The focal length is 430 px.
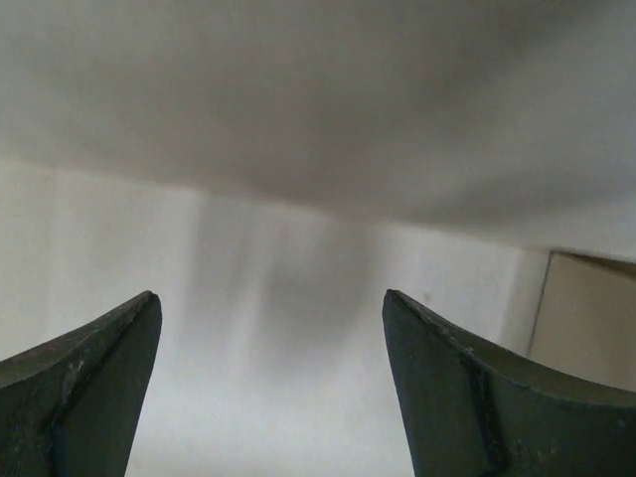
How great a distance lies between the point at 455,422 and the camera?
93 mm

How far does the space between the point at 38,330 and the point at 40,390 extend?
0.142 m

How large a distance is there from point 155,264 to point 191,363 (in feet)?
0.155

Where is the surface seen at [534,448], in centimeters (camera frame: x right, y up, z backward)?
(3.2, -3.1, -6.6)

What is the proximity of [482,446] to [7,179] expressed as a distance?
0.199m

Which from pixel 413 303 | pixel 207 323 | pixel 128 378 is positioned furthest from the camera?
pixel 207 323

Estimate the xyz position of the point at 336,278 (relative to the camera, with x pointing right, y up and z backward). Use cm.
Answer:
(0.7, -1.7, -18.4)

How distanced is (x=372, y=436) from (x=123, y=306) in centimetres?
13.1

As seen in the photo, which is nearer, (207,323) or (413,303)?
(413,303)

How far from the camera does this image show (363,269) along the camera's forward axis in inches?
7.23

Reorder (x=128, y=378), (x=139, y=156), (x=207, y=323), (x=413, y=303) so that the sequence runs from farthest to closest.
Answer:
(x=207, y=323) > (x=139, y=156) > (x=413, y=303) > (x=128, y=378)

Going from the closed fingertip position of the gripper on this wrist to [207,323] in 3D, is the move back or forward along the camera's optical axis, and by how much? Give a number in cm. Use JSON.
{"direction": "forward", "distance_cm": 3.8}

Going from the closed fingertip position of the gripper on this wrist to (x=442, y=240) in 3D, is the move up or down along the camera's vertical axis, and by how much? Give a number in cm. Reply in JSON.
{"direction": "up", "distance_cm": 2.0}

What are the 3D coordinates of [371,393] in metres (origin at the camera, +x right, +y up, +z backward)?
(0.023, -0.069, -0.193)

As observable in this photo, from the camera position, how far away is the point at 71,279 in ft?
0.597

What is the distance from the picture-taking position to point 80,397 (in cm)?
8.4

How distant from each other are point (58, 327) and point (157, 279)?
0.053 metres

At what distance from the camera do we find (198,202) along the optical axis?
0.178 m

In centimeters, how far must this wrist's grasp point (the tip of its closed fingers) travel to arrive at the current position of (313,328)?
4.5

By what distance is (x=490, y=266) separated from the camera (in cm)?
18.5

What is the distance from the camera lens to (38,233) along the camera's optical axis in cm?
17.8

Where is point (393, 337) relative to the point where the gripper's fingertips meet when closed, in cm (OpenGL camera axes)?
(4.0, -1.1, 0.5)

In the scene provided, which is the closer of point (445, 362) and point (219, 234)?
point (445, 362)

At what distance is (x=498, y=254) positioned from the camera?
0.604 ft

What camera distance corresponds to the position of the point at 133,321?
115mm

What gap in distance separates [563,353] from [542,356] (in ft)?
0.044

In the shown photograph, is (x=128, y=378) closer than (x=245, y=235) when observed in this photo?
Yes
